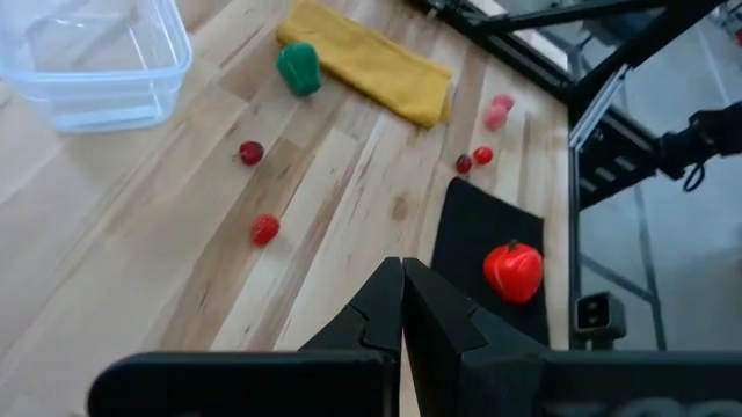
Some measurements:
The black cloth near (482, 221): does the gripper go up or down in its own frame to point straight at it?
down
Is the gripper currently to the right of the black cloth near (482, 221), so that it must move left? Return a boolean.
false
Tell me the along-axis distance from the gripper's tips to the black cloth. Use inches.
~12.8 inches
